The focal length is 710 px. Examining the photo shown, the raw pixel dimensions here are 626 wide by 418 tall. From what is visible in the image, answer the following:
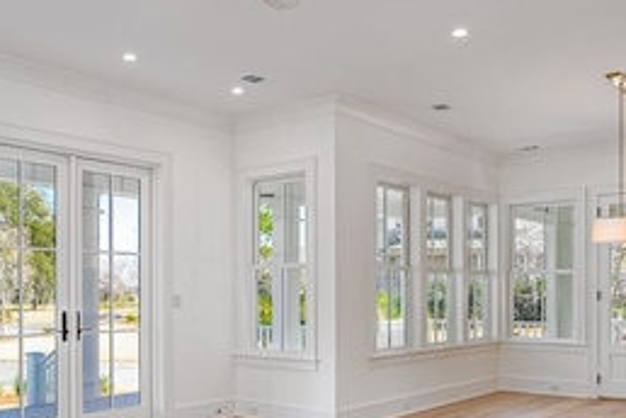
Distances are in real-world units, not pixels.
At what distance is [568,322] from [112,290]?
17.9 ft

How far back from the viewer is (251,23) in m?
4.64

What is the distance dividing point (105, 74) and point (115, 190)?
38.7 inches

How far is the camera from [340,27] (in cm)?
479

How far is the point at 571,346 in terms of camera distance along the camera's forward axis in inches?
332

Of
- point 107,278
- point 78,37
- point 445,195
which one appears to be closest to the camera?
point 78,37

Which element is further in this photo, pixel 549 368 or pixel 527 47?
pixel 549 368

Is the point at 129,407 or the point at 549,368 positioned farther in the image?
the point at 549,368

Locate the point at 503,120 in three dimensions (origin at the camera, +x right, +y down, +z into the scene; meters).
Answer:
(1.84, -0.83, 7.40)

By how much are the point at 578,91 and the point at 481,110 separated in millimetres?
879

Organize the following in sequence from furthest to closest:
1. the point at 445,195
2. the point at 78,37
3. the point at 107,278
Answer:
the point at 445,195, the point at 107,278, the point at 78,37

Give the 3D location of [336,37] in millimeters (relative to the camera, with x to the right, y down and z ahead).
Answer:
(124, -1121, 4963)

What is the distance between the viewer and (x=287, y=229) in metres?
6.67

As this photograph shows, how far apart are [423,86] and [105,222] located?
2.89 meters

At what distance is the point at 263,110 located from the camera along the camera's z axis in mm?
6726

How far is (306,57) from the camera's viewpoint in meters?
5.33

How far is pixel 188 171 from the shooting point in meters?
6.49

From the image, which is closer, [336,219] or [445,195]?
[336,219]

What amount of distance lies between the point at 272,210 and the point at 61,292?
2.22m

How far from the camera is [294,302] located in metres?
6.55

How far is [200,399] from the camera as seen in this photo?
6.30 meters

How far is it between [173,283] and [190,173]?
104 cm

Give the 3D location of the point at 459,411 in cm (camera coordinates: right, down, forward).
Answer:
(146, 208, 717)
